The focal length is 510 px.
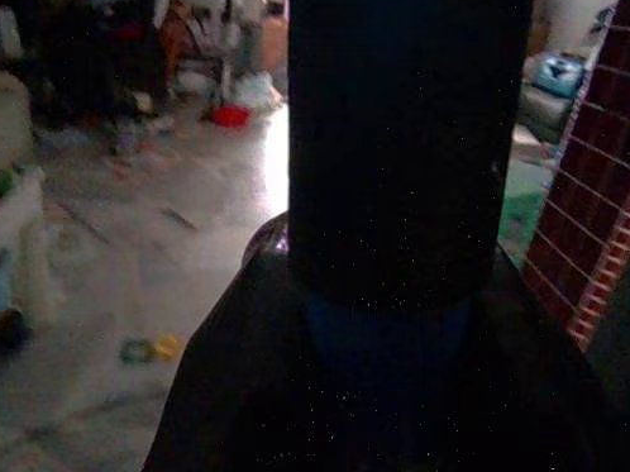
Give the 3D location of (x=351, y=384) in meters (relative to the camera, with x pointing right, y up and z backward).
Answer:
(0.005, -0.018, -0.065)

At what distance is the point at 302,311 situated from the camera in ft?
0.214

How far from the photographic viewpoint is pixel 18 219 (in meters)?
1.073

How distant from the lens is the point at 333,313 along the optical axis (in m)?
0.061

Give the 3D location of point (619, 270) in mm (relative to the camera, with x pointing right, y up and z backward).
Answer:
(360, -40, -613)

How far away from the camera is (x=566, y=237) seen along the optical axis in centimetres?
69.7

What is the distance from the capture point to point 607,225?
61.9cm

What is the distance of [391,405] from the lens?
0.217 feet

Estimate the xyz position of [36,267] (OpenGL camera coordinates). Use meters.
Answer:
(-0.643, -0.072, -1.199)

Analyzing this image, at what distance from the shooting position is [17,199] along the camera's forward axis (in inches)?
41.37

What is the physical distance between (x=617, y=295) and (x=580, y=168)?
0.168 meters

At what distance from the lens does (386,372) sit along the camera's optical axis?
6.4 cm

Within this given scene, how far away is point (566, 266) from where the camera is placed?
0.693 meters
